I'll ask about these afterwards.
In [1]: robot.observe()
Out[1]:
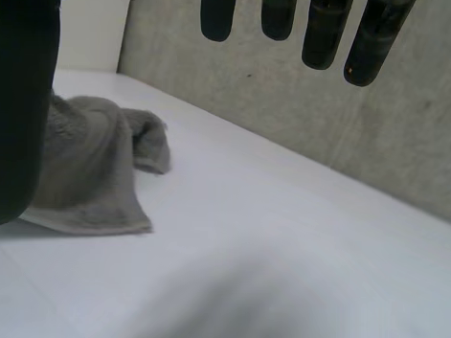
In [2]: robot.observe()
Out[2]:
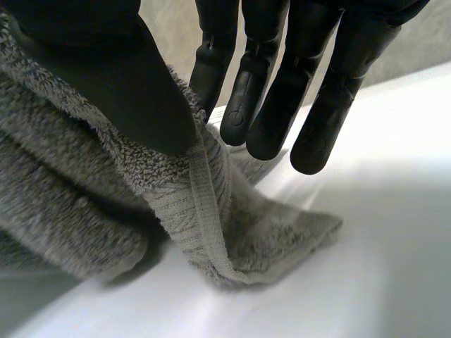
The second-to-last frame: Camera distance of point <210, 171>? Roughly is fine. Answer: It's about 49cm away.
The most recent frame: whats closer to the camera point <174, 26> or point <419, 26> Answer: Point <419, 26>, I think.
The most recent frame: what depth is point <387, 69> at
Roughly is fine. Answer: Depth: 52cm.
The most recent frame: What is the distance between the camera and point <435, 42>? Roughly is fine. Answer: About 47cm from the camera.
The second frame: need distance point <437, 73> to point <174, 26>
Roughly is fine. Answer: I get 59cm.
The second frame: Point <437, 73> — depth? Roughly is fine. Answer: About 42cm.
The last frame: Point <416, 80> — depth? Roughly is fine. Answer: 43cm from the camera.
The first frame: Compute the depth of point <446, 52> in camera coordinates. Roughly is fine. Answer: About 56cm from the camera.
